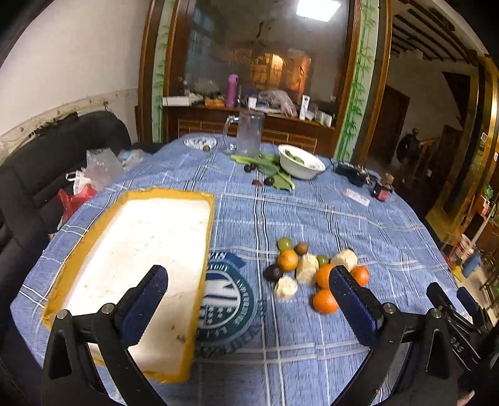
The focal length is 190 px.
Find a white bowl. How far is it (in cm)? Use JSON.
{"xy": [305, 171], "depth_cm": 49.9}
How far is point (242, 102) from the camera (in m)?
1.174
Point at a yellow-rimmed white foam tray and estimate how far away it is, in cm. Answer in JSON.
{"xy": [163, 227], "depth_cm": 30.6}
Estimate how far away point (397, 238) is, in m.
0.367
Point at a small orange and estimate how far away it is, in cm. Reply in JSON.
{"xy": [324, 303], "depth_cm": 20.7}
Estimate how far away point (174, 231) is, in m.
0.303
